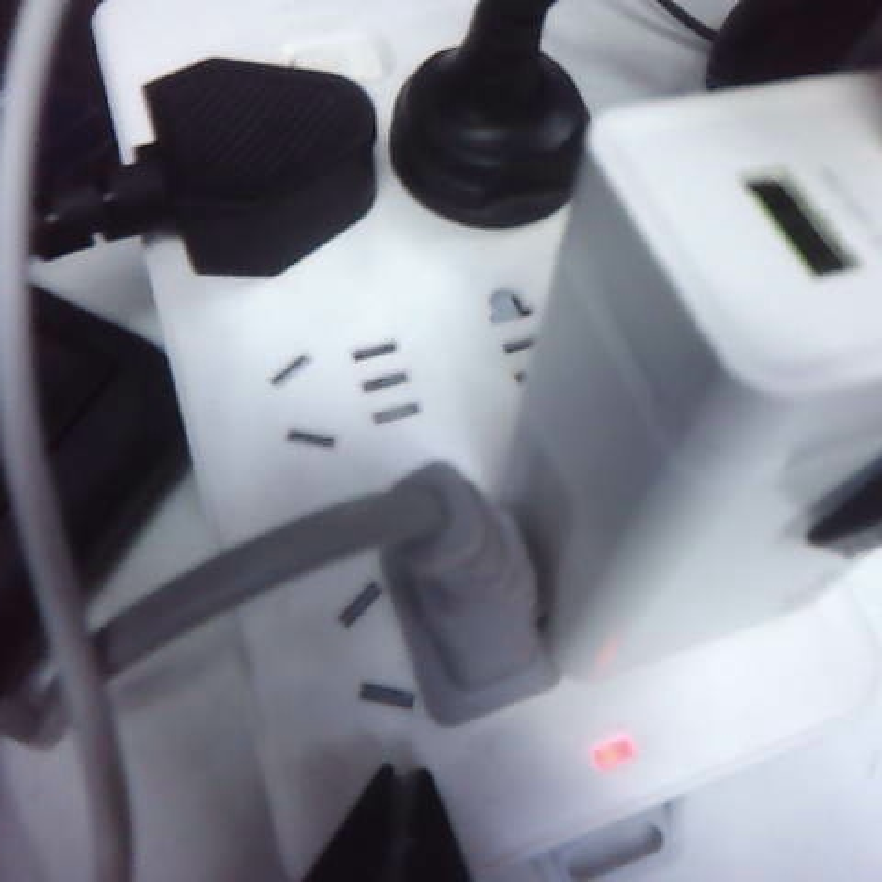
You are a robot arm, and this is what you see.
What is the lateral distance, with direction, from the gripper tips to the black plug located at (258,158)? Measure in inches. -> left: 1.1 in
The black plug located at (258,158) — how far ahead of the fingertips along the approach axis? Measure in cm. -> about 7.7 cm
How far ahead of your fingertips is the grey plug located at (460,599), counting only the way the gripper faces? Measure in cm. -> about 0.9 cm
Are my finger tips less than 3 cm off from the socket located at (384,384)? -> no
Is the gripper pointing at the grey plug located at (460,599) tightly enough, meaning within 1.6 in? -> yes
